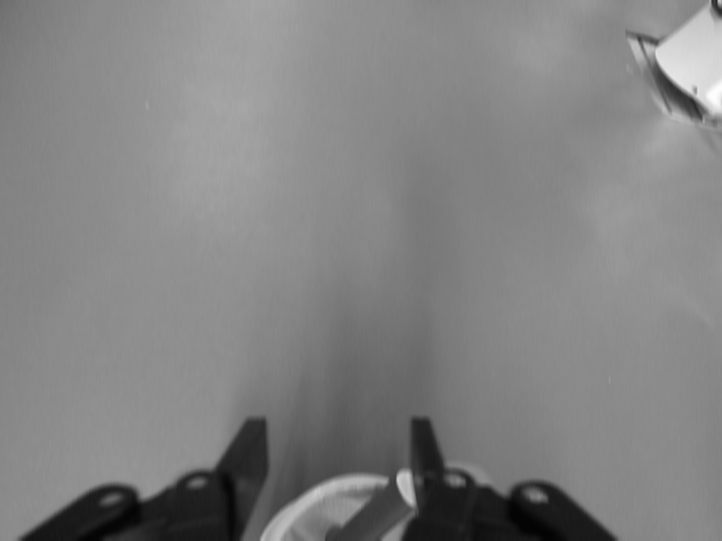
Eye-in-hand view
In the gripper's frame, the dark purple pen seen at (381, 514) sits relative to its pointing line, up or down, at 42 millimetres down.
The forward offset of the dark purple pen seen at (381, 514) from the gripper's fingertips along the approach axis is 18 millimetres.
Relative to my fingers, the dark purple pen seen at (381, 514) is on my right.
